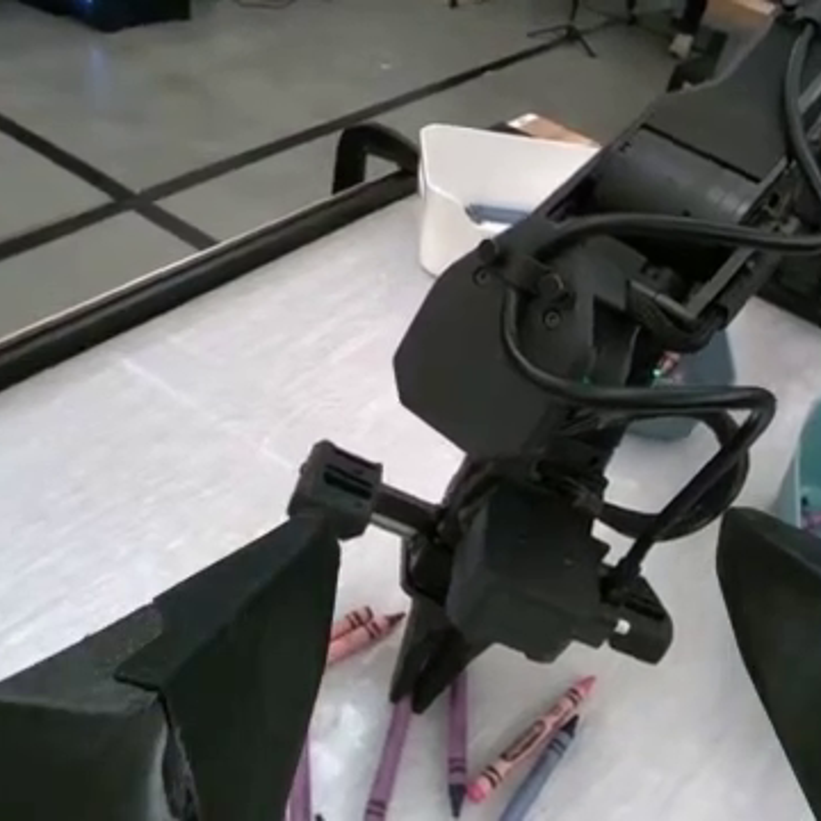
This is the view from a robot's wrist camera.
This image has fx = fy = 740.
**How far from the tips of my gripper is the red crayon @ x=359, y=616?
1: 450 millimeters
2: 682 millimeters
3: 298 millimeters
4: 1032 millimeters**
3

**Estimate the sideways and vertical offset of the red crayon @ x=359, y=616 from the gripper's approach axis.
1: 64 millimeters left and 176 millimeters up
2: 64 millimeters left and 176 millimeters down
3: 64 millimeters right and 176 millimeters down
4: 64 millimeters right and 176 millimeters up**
2

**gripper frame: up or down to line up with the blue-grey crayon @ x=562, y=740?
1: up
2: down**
2

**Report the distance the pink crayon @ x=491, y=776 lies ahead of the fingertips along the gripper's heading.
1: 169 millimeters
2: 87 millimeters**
1

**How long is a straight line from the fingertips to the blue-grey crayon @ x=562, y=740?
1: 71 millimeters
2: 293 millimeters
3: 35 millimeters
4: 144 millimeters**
2

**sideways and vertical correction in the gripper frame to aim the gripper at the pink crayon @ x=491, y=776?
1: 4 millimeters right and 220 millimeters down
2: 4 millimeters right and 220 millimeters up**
1

